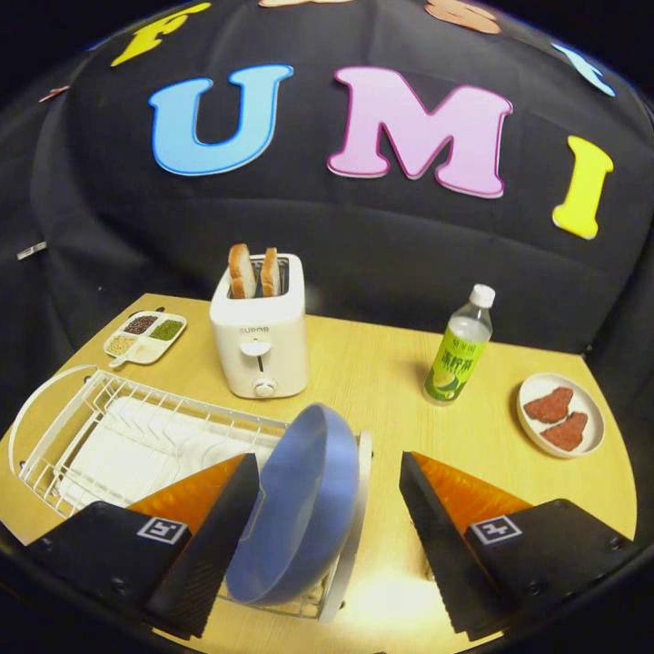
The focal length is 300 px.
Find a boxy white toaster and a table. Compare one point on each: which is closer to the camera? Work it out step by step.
Boxy white toaster: pixel (260, 331), depth ≈ 32.9 cm
Table: pixel (373, 363), depth ≈ 50.3 cm
Depths: 32.9 < 50.3
Closer to the camera: boxy white toaster
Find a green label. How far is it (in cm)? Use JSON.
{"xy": [460, 350], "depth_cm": 35.7}
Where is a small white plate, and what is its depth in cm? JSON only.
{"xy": [561, 416], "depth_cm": 38.5}
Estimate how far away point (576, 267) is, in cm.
53.1
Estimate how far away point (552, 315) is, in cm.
62.7
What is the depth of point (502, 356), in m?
0.54
